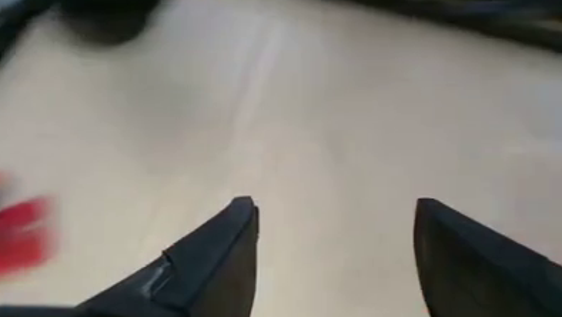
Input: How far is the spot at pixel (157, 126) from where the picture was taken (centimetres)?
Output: 45.9 centimetres
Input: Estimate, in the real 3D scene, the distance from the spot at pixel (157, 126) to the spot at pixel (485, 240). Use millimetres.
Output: 413 millimetres
